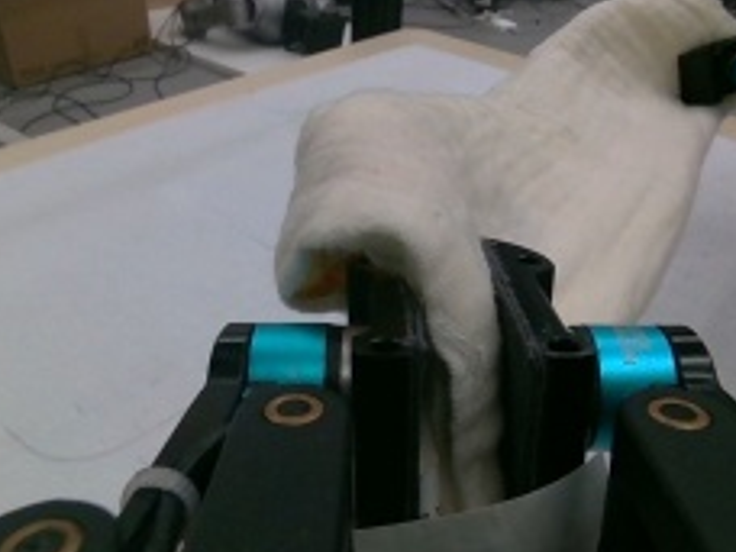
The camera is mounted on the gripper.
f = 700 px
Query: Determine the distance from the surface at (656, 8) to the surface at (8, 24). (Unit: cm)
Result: About 224.3 centimeters.
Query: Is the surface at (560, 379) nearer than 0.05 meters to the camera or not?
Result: nope
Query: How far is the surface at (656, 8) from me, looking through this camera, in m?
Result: Looks like 0.269 meters.
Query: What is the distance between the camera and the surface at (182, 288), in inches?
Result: The camera is 12.6 inches from the surface at (182, 288).
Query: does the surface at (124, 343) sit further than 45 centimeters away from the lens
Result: nope
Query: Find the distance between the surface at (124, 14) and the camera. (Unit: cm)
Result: It's about 233.1 centimeters away.
